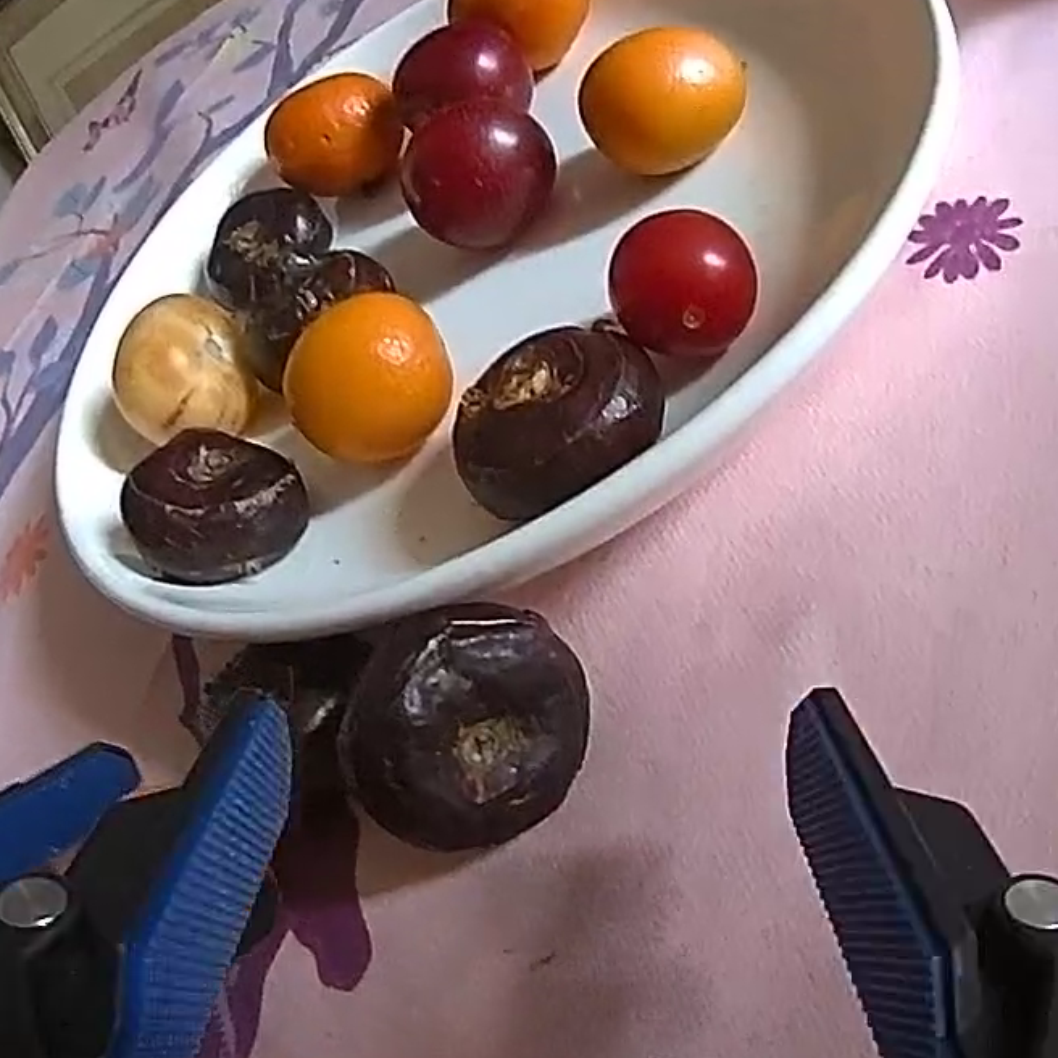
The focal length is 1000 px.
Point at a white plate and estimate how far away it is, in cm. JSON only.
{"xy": [844, 37], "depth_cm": 22.2}
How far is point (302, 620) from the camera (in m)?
0.16
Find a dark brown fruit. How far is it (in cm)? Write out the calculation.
Position in the image: (576, 400)
Opposite edges: (458, 472), (649, 357)
Apparent span = sqrt((649 - 458)^2 + (472 - 357)^2) = 223 px
Physical span: about 4.1 cm
Depth = focal length * physical span / apparent span = 1000 * 4.1 / 223 = 18.4 cm
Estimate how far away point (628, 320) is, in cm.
18.6
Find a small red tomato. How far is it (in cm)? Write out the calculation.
Position in the image: (683, 284)
Opposite edges: (608, 283), (757, 283)
Apparent span = 757 - 608 = 149 px
Physical span: about 2.8 cm
Depth = focal length * physical span / apparent span = 1000 * 2.8 / 149 = 18.8 cm
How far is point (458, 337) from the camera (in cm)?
24.2
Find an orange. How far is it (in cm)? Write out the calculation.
Position in the image: (370, 379)
Opposite edges: (335, 304), (400, 459)
Apparent span = sqrt((400 - 335)^2 + (459 - 304)^2) = 168 px
Physical span: about 3.5 cm
Depth = focal length * physical span / apparent span = 1000 * 3.5 / 168 = 20.8 cm
